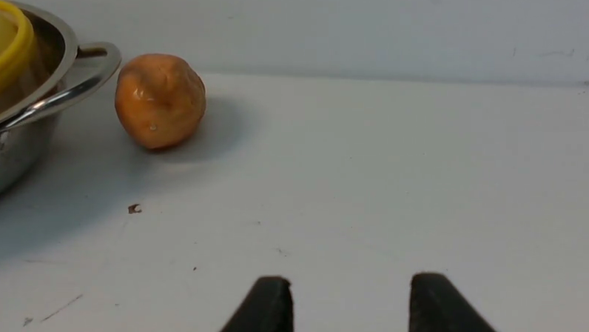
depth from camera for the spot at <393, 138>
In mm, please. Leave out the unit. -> 494
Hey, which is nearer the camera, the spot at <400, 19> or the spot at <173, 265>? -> spot at <173, 265>
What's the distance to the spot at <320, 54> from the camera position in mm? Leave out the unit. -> 580
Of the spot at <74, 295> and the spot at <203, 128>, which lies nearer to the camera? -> spot at <74, 295>
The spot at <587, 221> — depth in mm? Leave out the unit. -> 400
